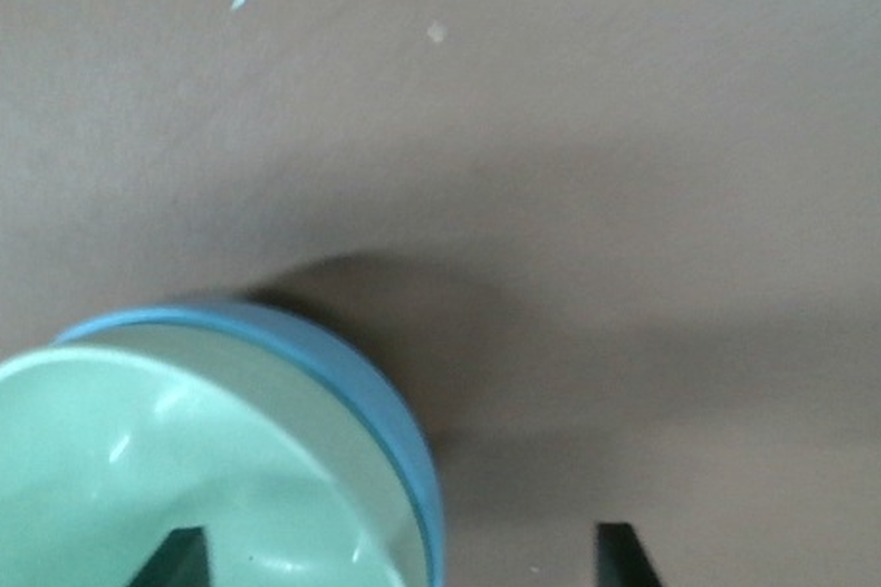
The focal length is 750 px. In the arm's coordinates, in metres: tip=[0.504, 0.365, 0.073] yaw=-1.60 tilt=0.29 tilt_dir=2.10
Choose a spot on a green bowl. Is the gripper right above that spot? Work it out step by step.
Green bowl: pixel (98, 444)
Where the gripper would land: (409, 533)
Error right in the picture ≈ -0.113 m
Error up in the picture ≈ -0.009 m (as if seen from straight overhead; perspective puts the point's pixel above the landing spot)
Picture right, in the arm's axes = (cos(yaw), sin(yaw)) = (cos(-1.60), sin(-1.60)) = (-0.029, -1.000)
Picture up, in the arm's axes = (-sin(yaw), cos(yaw)) = (1.000, -0.029)
Move = error right · picture right + error up · picture up = -0.113 · (-0.029, -1.000) + (-0.009) · (1.000, -0.029) = (-0.006, 0.113) m
Goal = tip + move = (0.504, 0.365) + (-0.006, 0.113) = (0.498, 0.478) m
Length of the move = √((-0.006)² + 0.113²) = 0.113 m
Lined up (within 0.02 m)? 0.113 ≥ 0.02, so no
